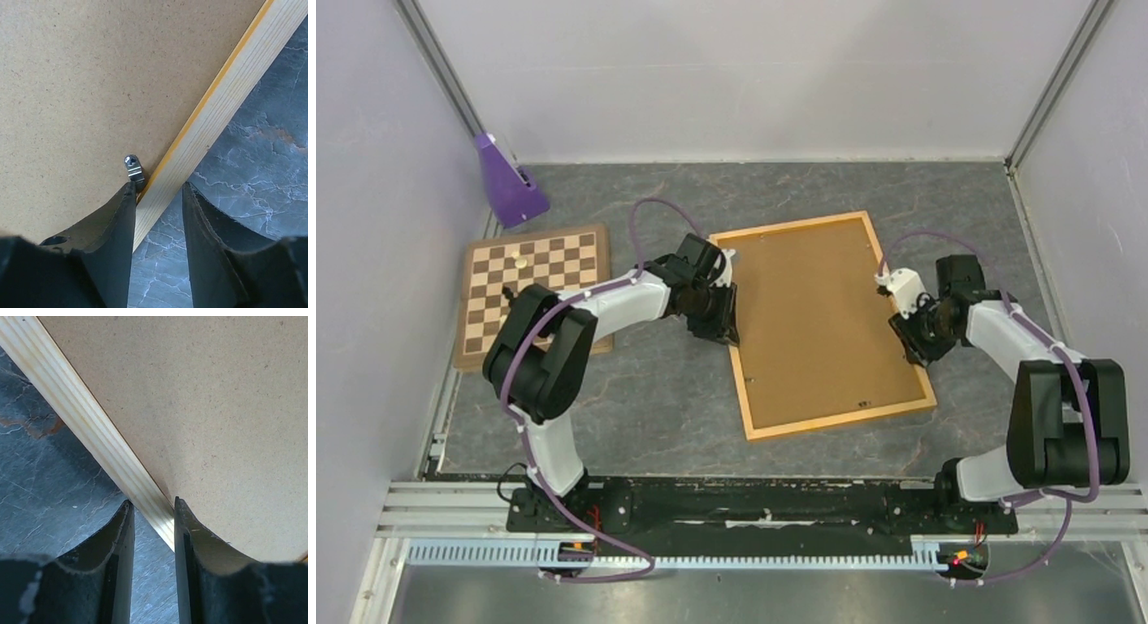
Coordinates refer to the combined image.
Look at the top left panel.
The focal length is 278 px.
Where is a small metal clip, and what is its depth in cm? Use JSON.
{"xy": [134, 168], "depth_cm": 15.6}
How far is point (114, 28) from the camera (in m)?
0.124
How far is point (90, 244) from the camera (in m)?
0.068
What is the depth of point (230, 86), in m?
0.130
